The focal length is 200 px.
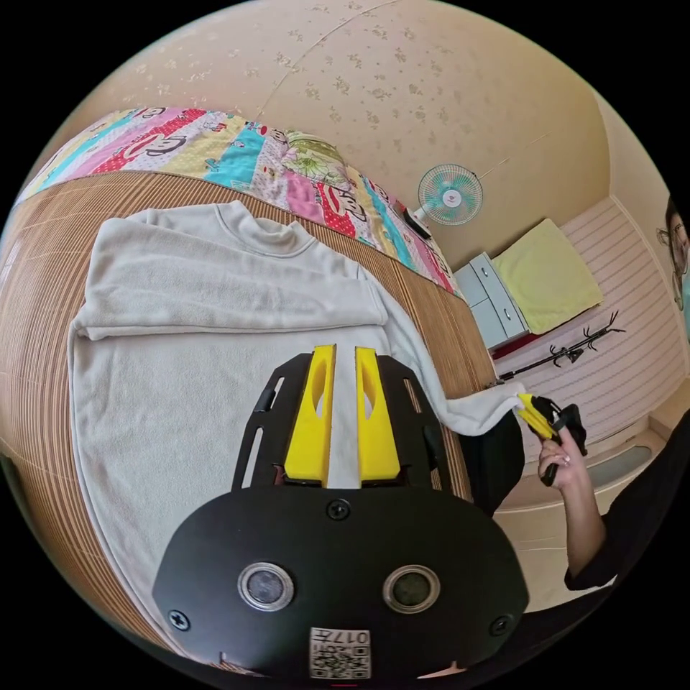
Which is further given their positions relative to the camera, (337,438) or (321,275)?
(321,275)

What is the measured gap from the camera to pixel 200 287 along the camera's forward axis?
0.21 metres

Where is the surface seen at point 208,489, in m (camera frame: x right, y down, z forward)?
(-0.146, 0.143, 0.151)

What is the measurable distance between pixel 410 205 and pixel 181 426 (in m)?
1.72

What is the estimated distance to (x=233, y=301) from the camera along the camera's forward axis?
23.9 cm

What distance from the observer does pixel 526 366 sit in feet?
5.56

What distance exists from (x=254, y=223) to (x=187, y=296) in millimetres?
183

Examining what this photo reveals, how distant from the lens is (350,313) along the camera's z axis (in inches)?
13.92

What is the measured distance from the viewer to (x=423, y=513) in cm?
4.4

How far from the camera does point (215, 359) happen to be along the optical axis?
0.692 ft

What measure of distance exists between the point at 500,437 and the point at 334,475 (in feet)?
1.92

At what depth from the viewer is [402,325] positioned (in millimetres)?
425

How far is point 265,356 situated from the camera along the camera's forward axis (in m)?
0.26

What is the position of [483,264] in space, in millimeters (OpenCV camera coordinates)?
(1413, -918, 1745)

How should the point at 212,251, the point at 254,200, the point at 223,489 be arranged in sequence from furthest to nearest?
the point at 254,200 → the point at 212,251 → the point at 223,489

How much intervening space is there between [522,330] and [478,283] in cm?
66.9

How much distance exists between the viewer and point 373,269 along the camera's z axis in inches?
21.32

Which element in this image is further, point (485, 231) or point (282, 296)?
point (485, 231)

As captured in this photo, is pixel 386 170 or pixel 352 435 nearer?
pixel 352 435

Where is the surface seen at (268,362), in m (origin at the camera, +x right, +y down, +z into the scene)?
(-0.107, 0.014, 0.255)

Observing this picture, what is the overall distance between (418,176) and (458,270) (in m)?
1.23

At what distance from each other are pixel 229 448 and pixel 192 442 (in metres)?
0.04

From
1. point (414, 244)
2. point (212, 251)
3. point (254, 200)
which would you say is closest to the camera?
point (212, 251)
